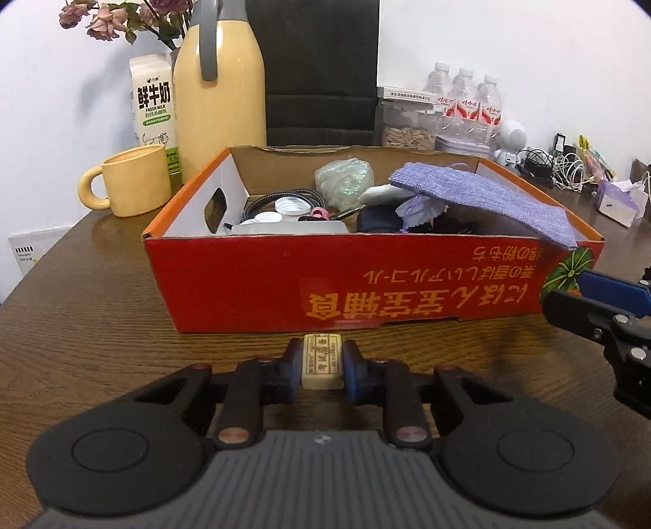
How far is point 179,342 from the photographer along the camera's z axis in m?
0.176

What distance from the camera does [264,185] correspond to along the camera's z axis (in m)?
0.354

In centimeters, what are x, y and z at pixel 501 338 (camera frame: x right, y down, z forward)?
(12.4, 4.6, 18.2)

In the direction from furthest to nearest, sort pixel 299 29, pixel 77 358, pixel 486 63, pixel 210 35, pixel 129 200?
pixel 486 63, pixel 299 29, pixel 129 200, pixel 210 35, pixel 77 358

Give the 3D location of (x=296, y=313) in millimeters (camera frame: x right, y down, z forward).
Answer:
(-16, 24, 174)

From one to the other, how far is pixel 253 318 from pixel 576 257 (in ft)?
0.754

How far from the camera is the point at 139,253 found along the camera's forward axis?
10.36 inches

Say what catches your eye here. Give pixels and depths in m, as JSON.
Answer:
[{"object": "dark wooden bench", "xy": [90, 285], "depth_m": 0.218}, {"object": "yellow mug", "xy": [134, 181], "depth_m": 0.317}, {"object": "small cream block", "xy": [322, 360], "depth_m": 0.130}, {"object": "red cardboard box", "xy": [366, 285], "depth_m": 0.164}, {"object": "tabletop", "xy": [81, 326], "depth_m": 0.178}]

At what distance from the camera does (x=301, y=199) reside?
0.320m

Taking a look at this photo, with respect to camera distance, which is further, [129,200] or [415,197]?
[129,200]

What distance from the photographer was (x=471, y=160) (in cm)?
34.8

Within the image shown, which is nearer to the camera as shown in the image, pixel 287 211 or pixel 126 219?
pixel 287 211

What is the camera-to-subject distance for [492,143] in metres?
0.593

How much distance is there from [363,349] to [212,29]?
1.241ft

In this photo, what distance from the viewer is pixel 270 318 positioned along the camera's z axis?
6.94 inches

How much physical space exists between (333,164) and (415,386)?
285 millimetres

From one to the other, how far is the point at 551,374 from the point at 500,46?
2.441 ft

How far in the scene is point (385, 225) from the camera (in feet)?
0.806
